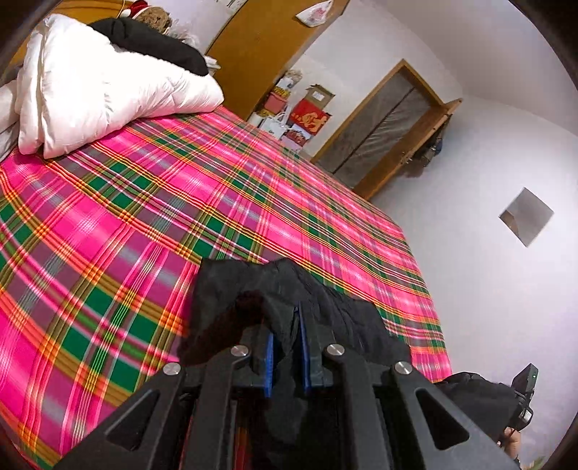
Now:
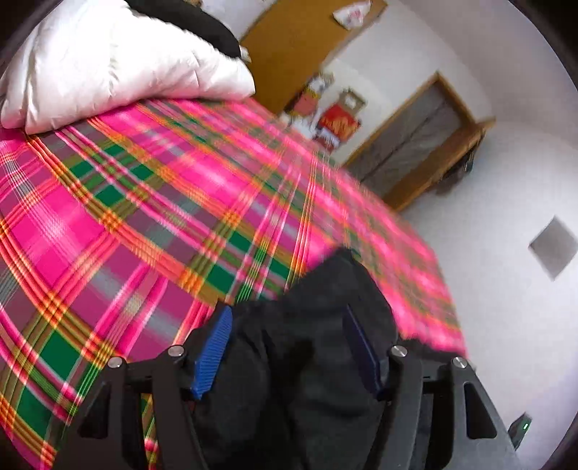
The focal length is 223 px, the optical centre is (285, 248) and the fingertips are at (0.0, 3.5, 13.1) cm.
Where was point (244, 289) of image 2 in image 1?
[219, 253]
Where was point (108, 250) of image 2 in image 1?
[127, 234]
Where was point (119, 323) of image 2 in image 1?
[139, 278]
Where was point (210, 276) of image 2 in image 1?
[196, 246]
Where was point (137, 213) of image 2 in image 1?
[143, 210]
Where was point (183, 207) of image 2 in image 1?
[174, 204]
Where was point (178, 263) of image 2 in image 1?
[174, 240]
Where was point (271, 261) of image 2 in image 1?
[238, 237]
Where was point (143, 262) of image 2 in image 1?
[151, 241]
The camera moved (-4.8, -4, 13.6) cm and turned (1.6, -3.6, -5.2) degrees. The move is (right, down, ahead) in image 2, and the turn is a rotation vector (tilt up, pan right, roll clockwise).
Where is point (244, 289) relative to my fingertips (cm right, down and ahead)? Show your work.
Same point in image 1: (219, 253)
Lens distortion: small
With the camera's turn undone = (219, 253) rotated by (-1.6, 3.6, 5.2) degrees = (233, 254)
Shift in y = 254 - 289 = -35 px
Pixels from centre = 254 - 248 = 6 px
Depth = (focal length × move down - pixels from centre × move ahead) / shift = (223 × (-4) - 6 × 13.6) / (-35) = (-892 - 81.6) / (-35) = -973.6 / (-35) = 27.8 cm
Right of the camera ≈ -5.4 cm
Down from the camera ≈ 5.2 cm
Offset = (right, down, depth) - fingertips = (-5.4, 5.2, 27.8) - (0.0, 3.5, 13.1) = (-5.4, 1.7, 14.7) cm
Between the fingers? no
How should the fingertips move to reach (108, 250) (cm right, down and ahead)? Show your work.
Same point in image 1: (127, 234)
Lens distortion: significant, but it mostly cancels in the depth
With the camera's turn undone = (127, 234) rotated by (-1.6, 3.6, 5.2) degrees = (149, 228)
Shift in x = 149 - 108 = 41 px
Pixels from centre = 149 - 285 = -136 px
Depth = (focal length × move right - pixels from centre × move ahead) / shift = (223 × (-4.8) - (-136) × 13.6) / 41 = (-1070.4 - (-1849.6)) / 41 = 779.2 / 41 = 19.0 cm
Right of the camera ≈ -19.7 cm
Down from the camera ≈ 0.2 cm
Offset = (right, down, depth) - fingertips = (-19.7, 0.2, 19.0) - (0.0, 3.5, 13.1) = (-19.7, -3.3, 5.9) cm
Between the fingers? no
